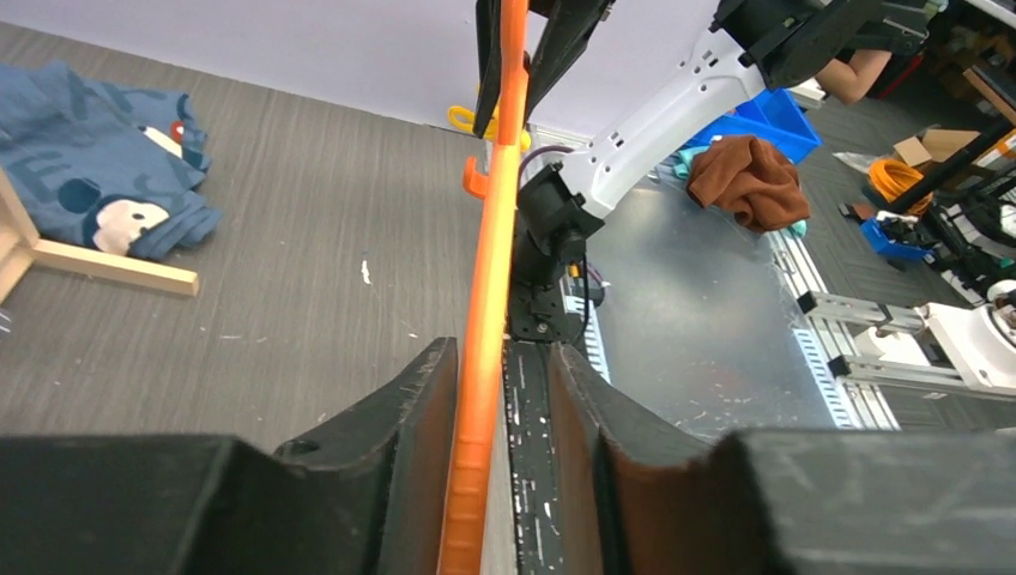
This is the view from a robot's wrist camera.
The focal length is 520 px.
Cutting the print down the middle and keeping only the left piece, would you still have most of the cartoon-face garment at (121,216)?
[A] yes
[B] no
A

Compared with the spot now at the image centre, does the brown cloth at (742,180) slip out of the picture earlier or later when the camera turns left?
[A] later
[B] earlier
B

